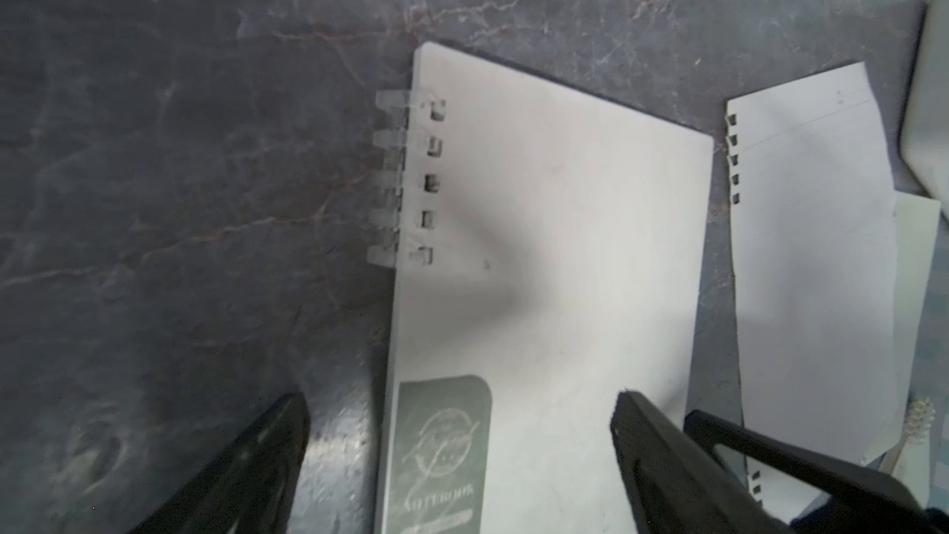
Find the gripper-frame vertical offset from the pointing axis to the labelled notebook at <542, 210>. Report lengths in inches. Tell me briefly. Move 1.2 inches up.
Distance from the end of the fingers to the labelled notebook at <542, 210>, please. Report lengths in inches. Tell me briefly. About 2.8 inches.
